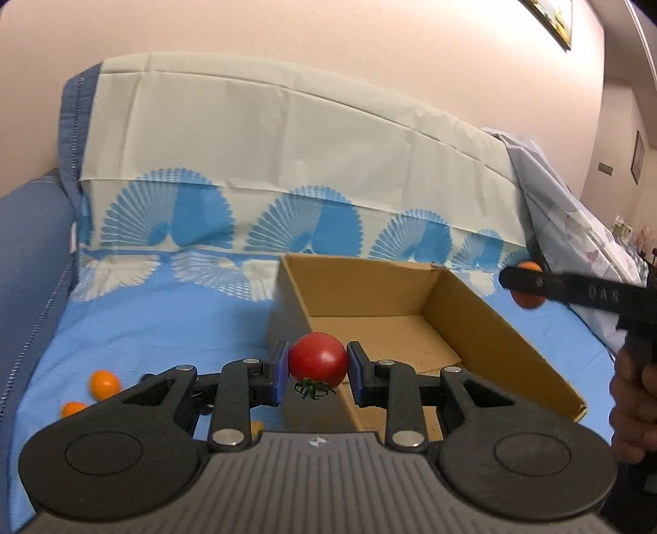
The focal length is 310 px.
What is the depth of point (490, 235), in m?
0.892
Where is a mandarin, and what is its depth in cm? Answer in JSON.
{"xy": [532, 302], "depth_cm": 18.1}
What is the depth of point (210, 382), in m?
0.093
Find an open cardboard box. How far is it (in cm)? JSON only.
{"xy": [489, 329], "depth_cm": 39.6}
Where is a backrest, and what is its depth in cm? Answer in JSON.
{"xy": [288, 144], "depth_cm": 57.8}
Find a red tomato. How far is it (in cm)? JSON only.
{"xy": [317, 360], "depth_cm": 13.5}
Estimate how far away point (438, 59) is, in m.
0.746
